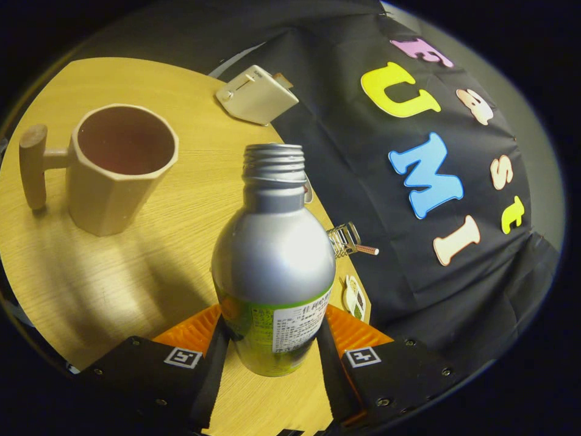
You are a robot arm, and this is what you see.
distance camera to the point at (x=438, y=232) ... 68 cm.
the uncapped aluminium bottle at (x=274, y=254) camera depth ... 8 cm.
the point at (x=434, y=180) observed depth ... 65 cm.
